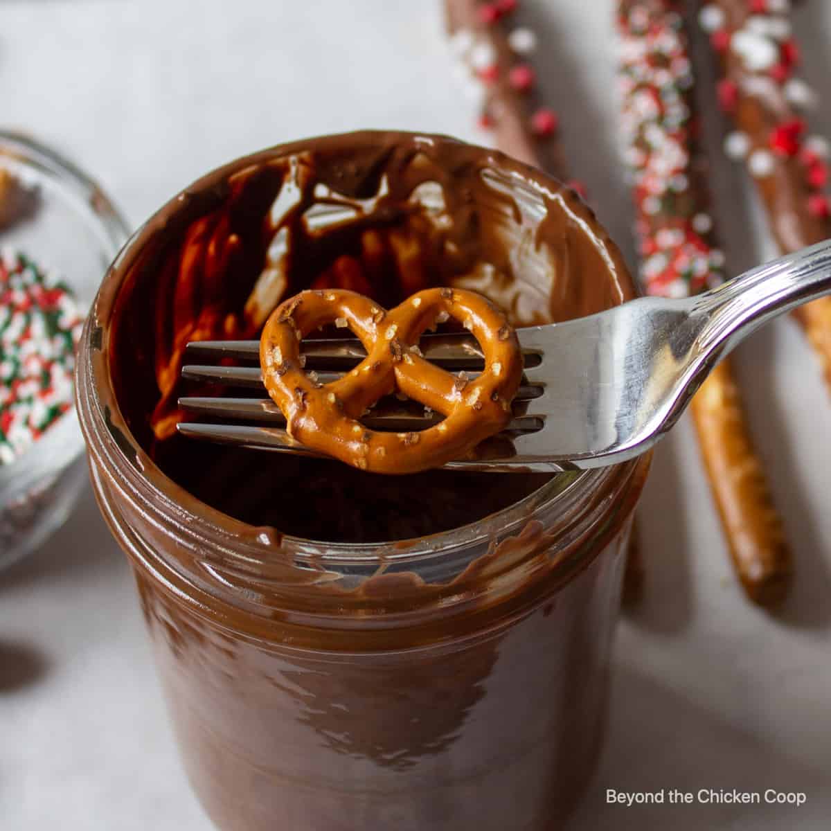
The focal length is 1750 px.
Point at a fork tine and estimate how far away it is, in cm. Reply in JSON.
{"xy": [370, 421], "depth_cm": 25.6}
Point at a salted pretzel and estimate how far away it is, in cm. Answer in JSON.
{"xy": [387, 375], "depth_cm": 25.1}
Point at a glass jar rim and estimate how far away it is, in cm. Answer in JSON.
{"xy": [230, 527], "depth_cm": 23.8}
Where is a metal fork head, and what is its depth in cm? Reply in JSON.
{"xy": [548, 402], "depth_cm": 25.4}
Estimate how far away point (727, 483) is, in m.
0.339
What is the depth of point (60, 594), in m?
0.344
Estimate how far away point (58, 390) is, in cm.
35.5
